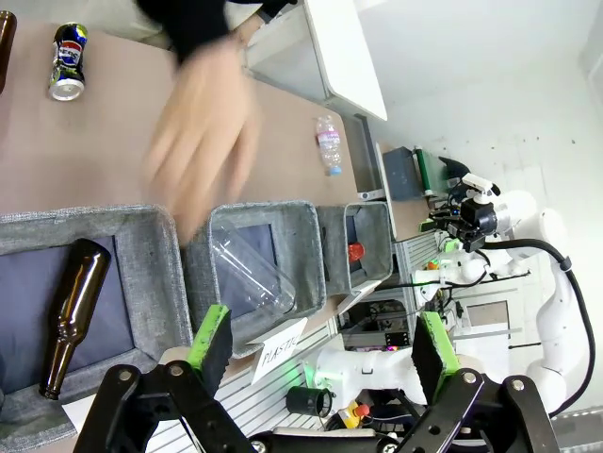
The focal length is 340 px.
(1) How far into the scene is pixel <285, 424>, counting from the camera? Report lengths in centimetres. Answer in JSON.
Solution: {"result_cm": 83.7}
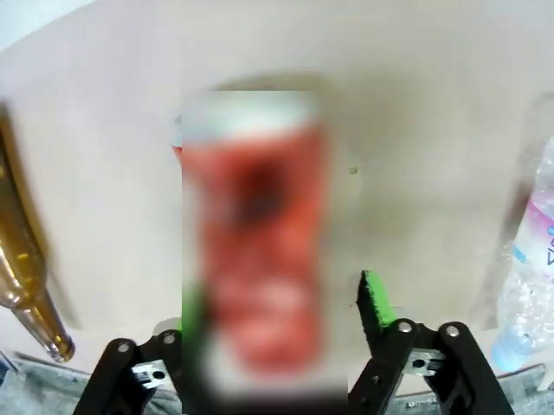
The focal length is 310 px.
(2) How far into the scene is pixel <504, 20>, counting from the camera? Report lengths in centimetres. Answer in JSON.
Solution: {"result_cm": 9.2}
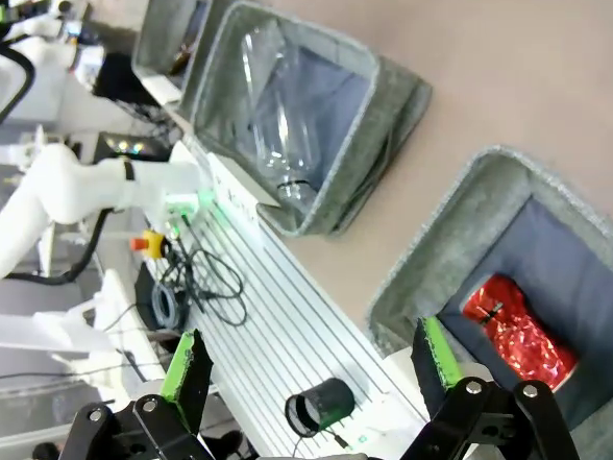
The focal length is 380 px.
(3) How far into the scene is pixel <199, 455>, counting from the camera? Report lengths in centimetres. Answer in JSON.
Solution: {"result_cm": 7.7}
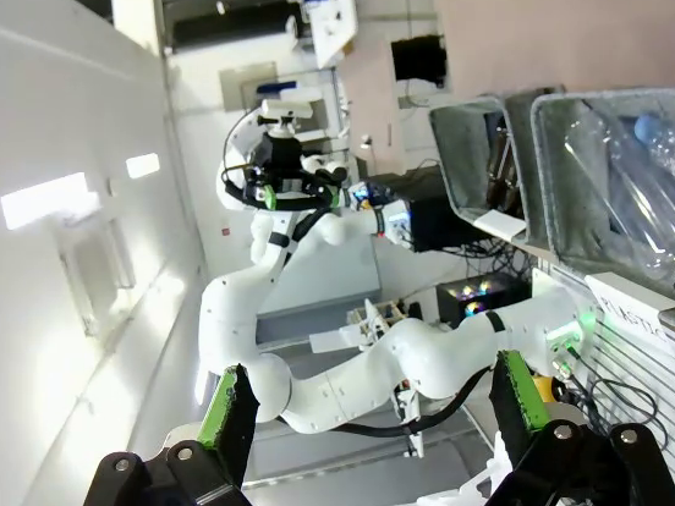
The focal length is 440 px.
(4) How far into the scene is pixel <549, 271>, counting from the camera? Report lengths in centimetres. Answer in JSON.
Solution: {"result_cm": 94.0}
